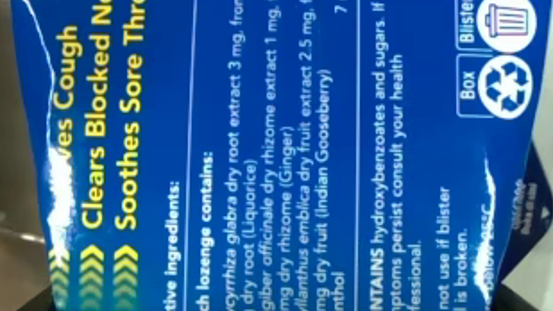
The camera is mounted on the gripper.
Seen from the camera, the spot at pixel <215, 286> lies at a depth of 79 millimetres.
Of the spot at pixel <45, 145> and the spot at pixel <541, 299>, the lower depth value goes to the spot at pixel <45, 145>.
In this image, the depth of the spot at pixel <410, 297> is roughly 77 millimetres.
